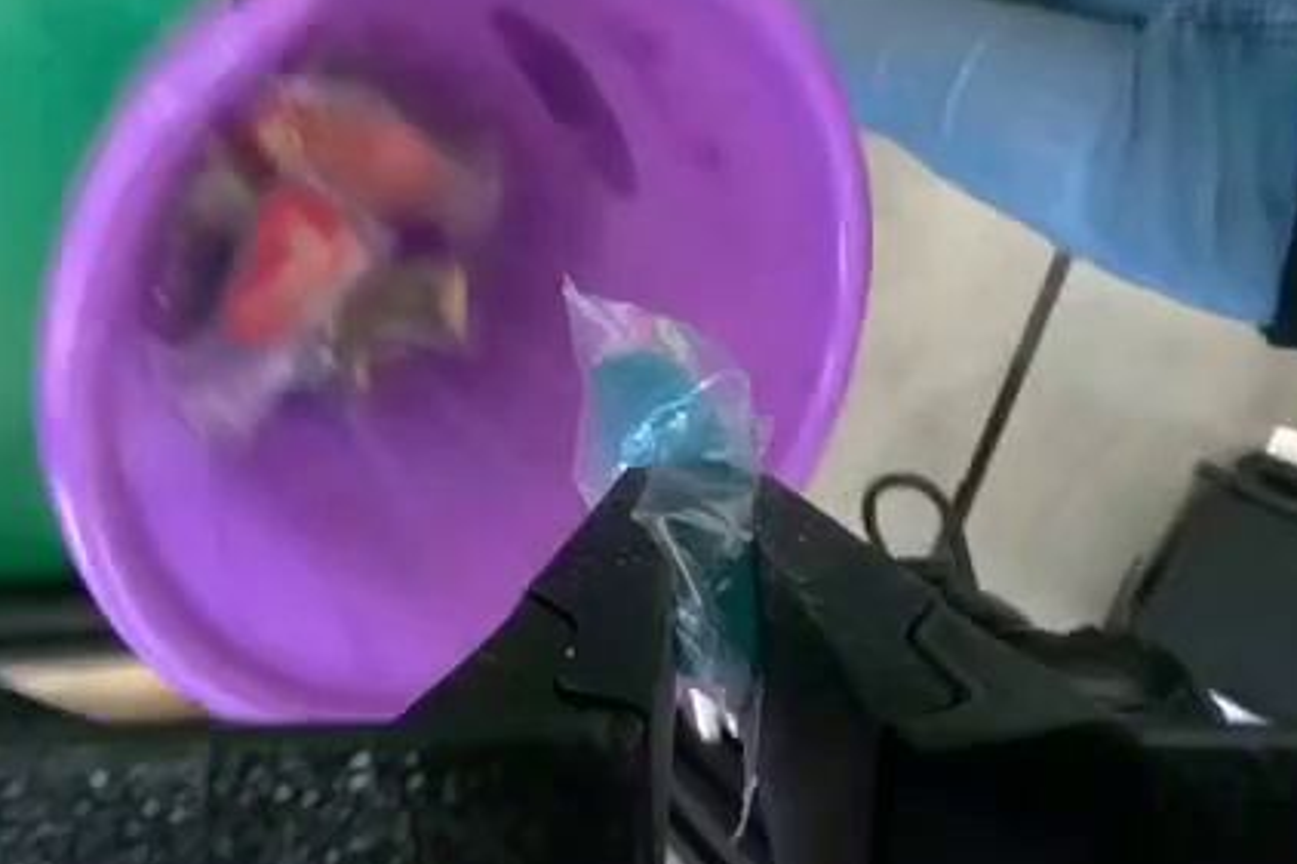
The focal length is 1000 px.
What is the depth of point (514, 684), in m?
0.062
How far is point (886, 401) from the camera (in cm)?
189.1
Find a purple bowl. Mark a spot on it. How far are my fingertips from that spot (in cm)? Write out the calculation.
Where the fingertips would meet: pixel (703, 516), depth ≈ 11.0 cm
Purple bowl: pixel (145, 545), depth ≈ 16.4 cm
Ahead = object depth − fingertip depth = 16.4 − 11.0 = 5.4 cm
Right of the fingertips ≈ -8.7 cm
Down from the fingertips ≈ 1.5 cm
Total distance = √(ahead² + right² + down²) = √(5.4² + (-8.7)² + 1.5²) = 10.3 cm
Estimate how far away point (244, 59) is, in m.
0.133
